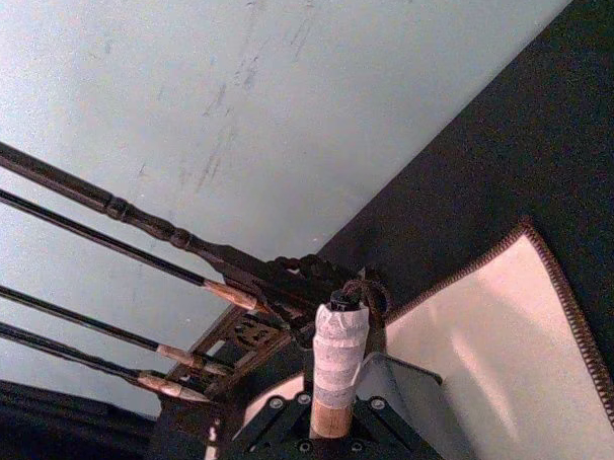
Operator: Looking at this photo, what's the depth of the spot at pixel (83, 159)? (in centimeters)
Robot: Close to 42.2 cm.
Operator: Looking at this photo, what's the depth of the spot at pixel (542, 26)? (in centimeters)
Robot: Close to 29.1 cm.
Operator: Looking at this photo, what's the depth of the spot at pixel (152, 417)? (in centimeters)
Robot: Close to 103.9 cm.
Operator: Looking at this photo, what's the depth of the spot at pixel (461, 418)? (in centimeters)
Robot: Close to 20.6 cm.
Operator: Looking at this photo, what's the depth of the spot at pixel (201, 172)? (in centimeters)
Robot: Close to 42.2 cm.
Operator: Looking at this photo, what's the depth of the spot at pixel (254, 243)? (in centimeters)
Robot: Close to 49.8 cm.
